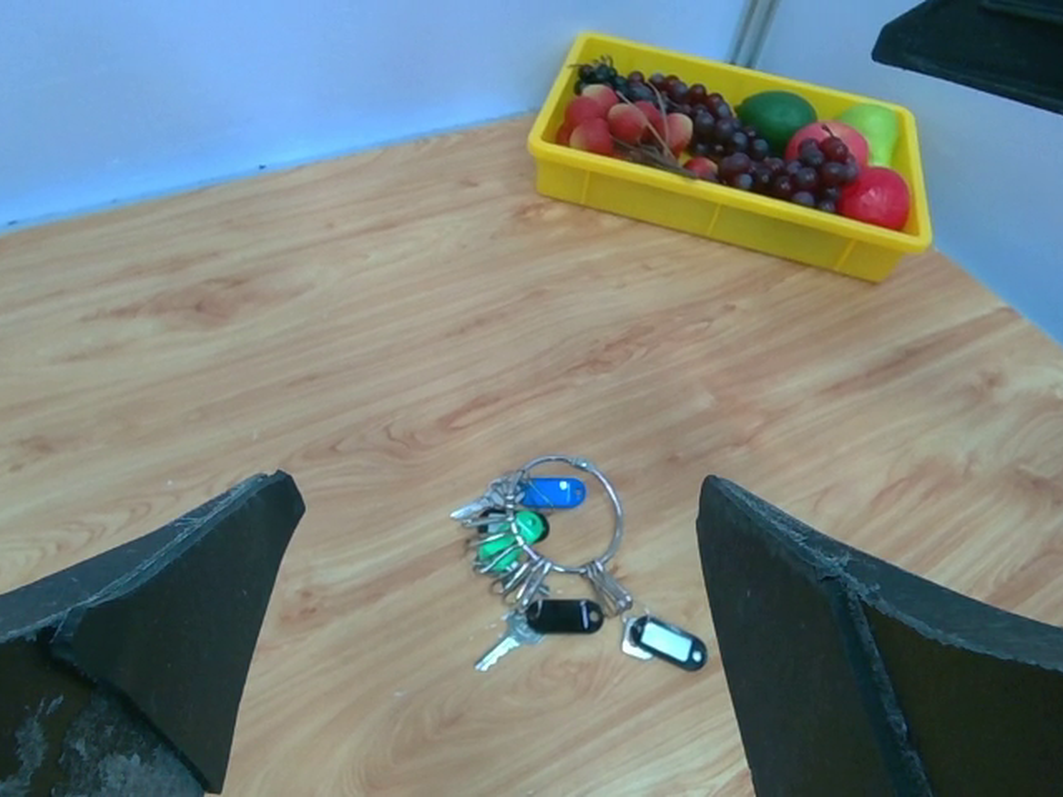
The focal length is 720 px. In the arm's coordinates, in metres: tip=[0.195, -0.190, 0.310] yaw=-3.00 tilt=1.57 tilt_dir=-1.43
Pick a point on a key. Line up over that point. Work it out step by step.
Key: pixel (520, 635)
Where the gripper would land: (450, 792)
Error right in the image ≈ 0.039 m
Error up in the image ≈ 0.087 m
Image right, in the arm's axes = (cos(yaw), sin(yaw)) = (cos(-3.00), sin(-3.00)) = (-0.990, -0.141)
Image up, in the arm's axes = (-sin(yaw), cos(yaw)) = (0.141, -0.990)
Move = error right × image right + error up × image up = 0.039 × (-0.990, -0.141) + 0.087 × (0.141, -0.990) = (-0.026, -0.092) m
New position = tip + move = (0.195, -0.190) + (-0.026, -0.092) = (0.169, -0.282) m
Length of the move = √((-0.026)² + (-0.092)²) = 0.096 m
Lined up before moving (within 0.02 m)? 0.096 ≥ 0.02, so no
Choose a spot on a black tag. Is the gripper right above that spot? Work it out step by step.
Black tag: pixel (558, 615)
Where the gripper would land: (450, 792)
Error right in the image ≈ 0.063 m
Error up in the image ≈ 0.099 m
Image right, in the arm's axes = (cos(yaw), sin(yaw)) = (cos(-3.00), sin(-3.00)) = (-0.990, -0.141)
Image up, in the arm's axes = (-sin(yaw), cos(yaw)) = (0.141, -0.990)
Move = error right × image right + error up × image up = 0.063 × (-0.990, -0.141) + 0.099 × (0.141, -0.990) = (-0.048, -0.107) m
New position = tip + move = (0.195, -0.190) + (-0.048, -0.107) = (0.147, -0.297) m
Length of the move = √((-0.048)² + (-0.107)²) = 0.117 m
Lined up (within 0.02 m)? 0.117 ≥ 0.02, so no
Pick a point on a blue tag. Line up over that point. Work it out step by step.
Blue tag: pixel (548, 490)
Where the gripper would land: (450, 792)
Error right in the image ≈ 0.059 m
Error up in the image ≈ 0.188 m
Image right, in the arm's axes = (cos(yaw), sin(yaw)) = (cos(-3.00), sin(-3.00)) = (-0.990, -0.141)
Image up, in the arm's axes = (-sin(yaw), cos(yaw)) = (0.141, -0.990)
Move = error right × image right + error up × image up = 0.059 × (-0.990, -0.141) + 0.188 × (0.141, -0.990) = (-0.032, -0.194) m
New position = tip + move = (0.195, -0.190) + (-0.032, -0.194) = (0.163, -0.384) m
Length of the move = √((-0.032)² + (-0.194)²) = 0.197 m
Lined up before moving (within 0.02 m)? 0.197 ≥ 0.02, so no
